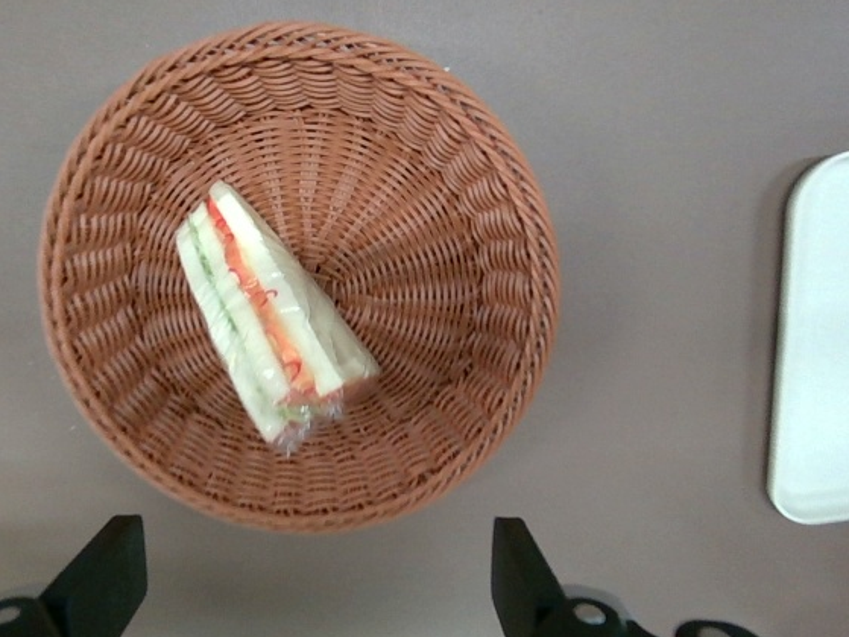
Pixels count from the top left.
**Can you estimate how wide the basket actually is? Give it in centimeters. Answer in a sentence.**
The width across the basket works out to 28.8 centimetres.

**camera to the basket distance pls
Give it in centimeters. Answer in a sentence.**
In camera coordinates, the basket has a depth of 35.4 centimetres.

